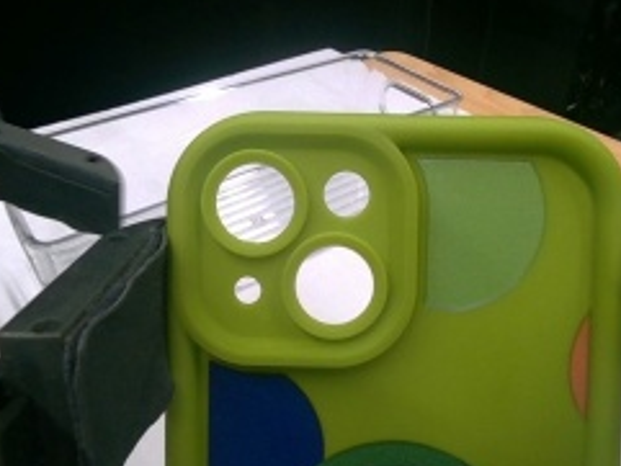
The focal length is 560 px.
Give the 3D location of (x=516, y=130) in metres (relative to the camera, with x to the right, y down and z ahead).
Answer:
(0.031, -0.016, 0.083)

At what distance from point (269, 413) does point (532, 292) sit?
0.045 meters

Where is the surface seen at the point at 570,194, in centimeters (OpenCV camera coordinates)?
(4.0, -0.6, 8.3)

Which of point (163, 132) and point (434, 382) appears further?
point (163, 132)

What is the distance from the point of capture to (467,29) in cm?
148.8

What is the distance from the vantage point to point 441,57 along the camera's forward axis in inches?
60.97

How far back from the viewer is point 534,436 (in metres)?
0.086

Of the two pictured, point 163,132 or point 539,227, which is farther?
point 163,132

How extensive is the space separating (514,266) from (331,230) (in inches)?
1.13

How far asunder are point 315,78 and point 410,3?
112.5cm

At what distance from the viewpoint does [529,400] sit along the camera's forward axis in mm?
86

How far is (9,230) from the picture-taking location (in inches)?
14.12

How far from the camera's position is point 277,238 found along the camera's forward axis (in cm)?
8.7

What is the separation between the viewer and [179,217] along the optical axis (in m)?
0.088

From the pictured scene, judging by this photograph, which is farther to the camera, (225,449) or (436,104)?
(436,104)

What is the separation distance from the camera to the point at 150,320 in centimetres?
8.0

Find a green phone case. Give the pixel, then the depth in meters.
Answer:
(403, 343), 0.088 meters
